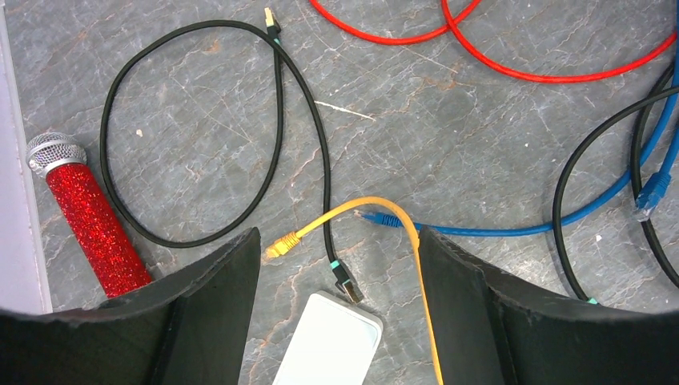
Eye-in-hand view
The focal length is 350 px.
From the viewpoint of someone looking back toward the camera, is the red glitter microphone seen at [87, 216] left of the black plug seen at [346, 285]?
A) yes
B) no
B
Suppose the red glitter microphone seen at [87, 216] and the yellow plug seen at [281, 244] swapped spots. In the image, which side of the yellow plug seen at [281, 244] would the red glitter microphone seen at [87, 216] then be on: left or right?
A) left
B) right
B
